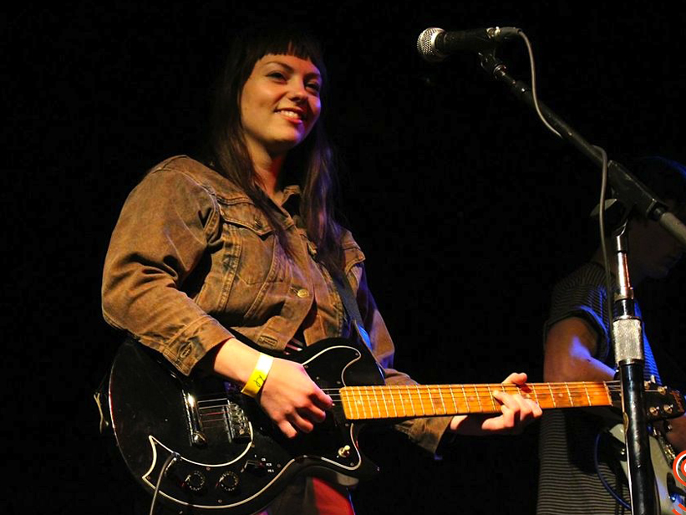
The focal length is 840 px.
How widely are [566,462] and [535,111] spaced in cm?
153

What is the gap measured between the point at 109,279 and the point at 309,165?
1.00 meters

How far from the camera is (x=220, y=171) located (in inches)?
102

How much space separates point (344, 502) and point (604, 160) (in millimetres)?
1112

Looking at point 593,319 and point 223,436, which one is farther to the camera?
point 593,319

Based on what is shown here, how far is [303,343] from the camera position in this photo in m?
2.38

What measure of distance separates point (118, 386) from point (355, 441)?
639mm

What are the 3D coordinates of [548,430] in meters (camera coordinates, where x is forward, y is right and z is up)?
(3.20, 0.78, -0.66)

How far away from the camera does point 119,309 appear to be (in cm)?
212

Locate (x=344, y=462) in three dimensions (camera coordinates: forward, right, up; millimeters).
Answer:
(2149, 4, -527)

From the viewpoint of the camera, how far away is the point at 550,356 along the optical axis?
3.13 m

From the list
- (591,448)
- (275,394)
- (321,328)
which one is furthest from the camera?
(591,448)

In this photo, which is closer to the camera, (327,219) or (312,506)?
(312,506)

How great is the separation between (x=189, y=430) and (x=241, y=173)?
36.0 inches

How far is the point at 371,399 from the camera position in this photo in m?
2.28

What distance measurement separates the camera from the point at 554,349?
3.12 meters

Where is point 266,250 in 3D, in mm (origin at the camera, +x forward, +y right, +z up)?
(2438, -225, 21)

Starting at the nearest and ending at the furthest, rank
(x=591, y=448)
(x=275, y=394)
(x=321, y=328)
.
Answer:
(x=275, y=394) → (x=321, y=328) → (x=591, y=448)

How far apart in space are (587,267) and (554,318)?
254 mm

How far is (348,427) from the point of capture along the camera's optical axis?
222 centimetres

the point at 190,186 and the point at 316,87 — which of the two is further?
the point at 316,87

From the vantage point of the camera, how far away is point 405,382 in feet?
8.49

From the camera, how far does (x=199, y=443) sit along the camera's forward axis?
2.01 m
